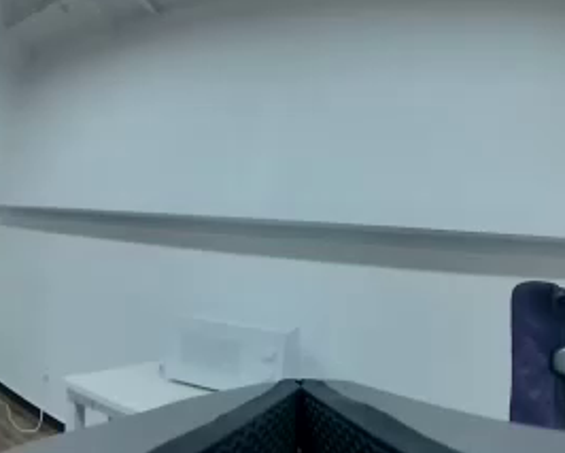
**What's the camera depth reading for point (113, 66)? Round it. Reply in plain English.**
The z-distance from the camera to point (113, 66) is 2.2 m.

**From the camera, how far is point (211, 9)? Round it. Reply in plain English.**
Along the camera's viewing axis, point (211, 9) is 2.0 m out.

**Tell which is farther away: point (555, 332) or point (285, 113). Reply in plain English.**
Depth comparison of point (555, 332) and point (285, 113): the farther is point (285, 113).

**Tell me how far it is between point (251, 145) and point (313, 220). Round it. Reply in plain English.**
The straight-line distance between point (251, 145) and point (313, 220) is 0.5 m.

